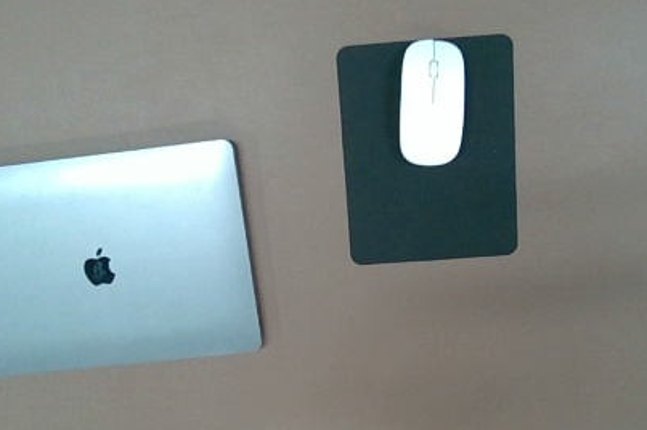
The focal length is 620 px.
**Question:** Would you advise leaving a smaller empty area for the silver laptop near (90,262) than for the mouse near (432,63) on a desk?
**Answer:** No

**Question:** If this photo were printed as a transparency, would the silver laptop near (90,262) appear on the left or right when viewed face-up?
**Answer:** Left

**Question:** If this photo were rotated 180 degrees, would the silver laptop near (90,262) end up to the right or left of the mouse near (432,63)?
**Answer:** Right

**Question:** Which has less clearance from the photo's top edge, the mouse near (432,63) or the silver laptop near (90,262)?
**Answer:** The mouse

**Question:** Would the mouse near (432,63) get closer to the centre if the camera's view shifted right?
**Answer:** Yes

